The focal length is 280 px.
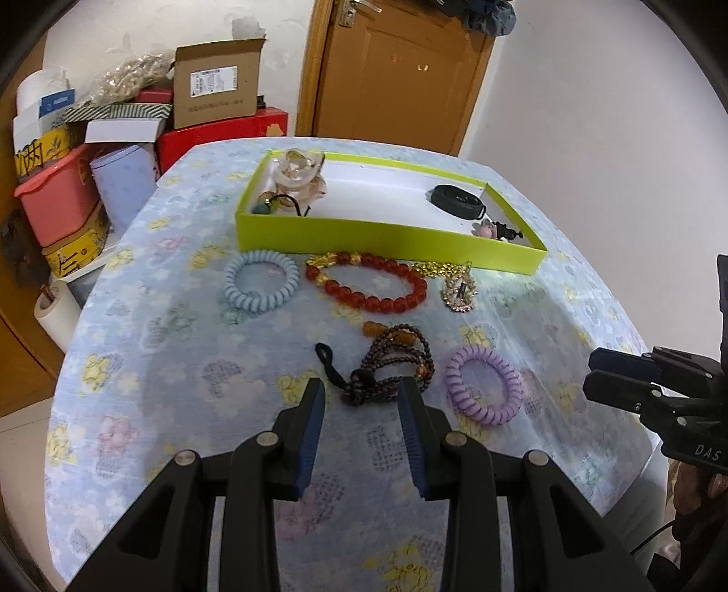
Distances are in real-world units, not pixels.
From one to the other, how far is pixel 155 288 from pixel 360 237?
6.06 inches

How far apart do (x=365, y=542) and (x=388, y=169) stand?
1.125ft

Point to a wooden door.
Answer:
(401, 68)

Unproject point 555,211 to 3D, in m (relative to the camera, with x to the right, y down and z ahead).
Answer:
(0.900, -0.465, 1.000)

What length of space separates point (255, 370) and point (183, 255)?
0.393 feet

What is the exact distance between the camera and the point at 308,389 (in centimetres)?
10.8

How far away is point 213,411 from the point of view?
11.8 centimetres

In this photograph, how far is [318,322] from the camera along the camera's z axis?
165 millimetres

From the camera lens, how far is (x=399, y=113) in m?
0.962

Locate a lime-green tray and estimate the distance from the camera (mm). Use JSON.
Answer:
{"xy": [387, 234], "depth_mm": 196}

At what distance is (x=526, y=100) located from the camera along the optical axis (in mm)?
873

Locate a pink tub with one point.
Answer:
(54, 200)

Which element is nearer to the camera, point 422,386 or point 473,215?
point 422,386

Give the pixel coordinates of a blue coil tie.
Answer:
(261, 286)

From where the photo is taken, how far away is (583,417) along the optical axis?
147mm

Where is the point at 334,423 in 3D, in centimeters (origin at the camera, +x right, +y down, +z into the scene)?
(-1.2, 5.3, 12.7)

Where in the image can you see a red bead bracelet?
(368,283)

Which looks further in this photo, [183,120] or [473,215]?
[183,120]

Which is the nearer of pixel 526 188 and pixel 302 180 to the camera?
pixel 302 180

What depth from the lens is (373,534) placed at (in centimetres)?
9.4

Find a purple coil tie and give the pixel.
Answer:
[484,385]

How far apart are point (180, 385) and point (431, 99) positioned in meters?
1.365

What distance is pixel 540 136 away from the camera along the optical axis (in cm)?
90.6
